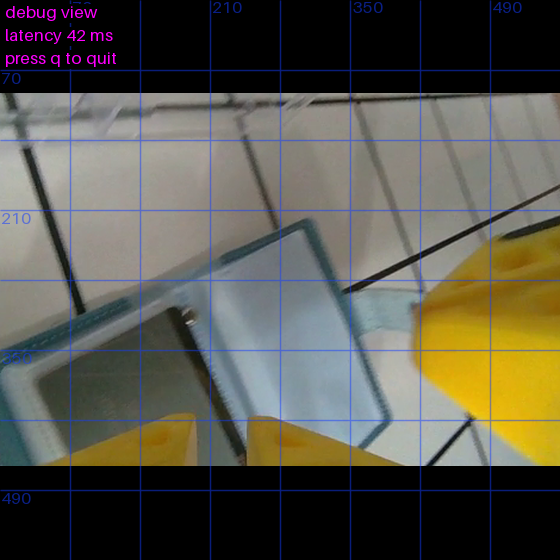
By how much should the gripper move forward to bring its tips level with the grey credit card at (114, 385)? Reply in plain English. 0.043 metres or so.
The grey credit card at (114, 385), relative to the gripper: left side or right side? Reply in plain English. Confirmed: left.
